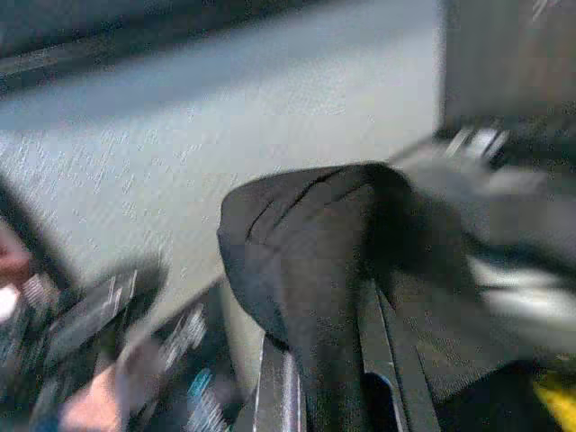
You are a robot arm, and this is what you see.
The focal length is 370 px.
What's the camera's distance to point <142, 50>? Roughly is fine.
Looks like 14 inches.
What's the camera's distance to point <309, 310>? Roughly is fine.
Looks like 3 inches.
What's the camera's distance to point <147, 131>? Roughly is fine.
Looks like 15 inches.
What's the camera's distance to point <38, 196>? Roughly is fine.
Looks like 14 inches.
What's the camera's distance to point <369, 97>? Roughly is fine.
Looks like 20 inches.
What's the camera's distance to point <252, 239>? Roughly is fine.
Looks like 4 inches.
